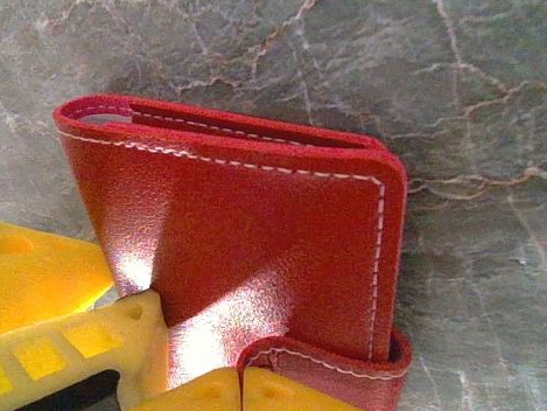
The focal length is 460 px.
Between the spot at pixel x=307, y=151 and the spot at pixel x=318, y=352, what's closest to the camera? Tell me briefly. The nearer one is the spot at pixel x=307, y=151.
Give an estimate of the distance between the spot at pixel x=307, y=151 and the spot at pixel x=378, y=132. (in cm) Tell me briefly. About 1.6 centimetres.
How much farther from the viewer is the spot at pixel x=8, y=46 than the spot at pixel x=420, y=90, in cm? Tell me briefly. Around 4.0 centimetres deeper.
